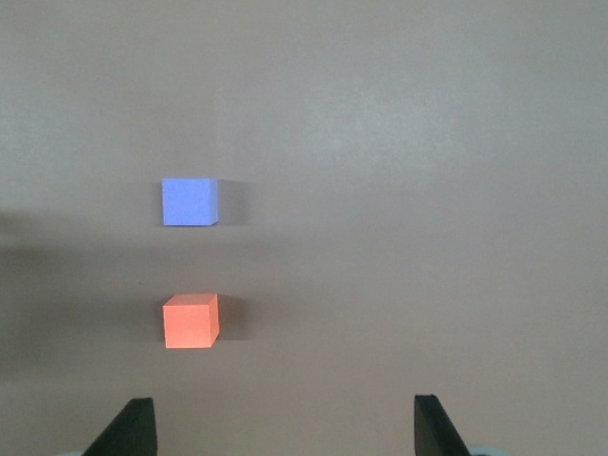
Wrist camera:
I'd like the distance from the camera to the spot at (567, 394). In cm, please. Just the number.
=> 66.9
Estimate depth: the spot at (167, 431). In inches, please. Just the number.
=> 26.8
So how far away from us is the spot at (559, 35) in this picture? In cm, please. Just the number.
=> 60.1
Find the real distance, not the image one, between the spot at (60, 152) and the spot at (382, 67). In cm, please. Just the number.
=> 46.5
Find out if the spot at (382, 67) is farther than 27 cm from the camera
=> yes
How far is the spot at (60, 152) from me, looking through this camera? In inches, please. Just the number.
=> 24.7
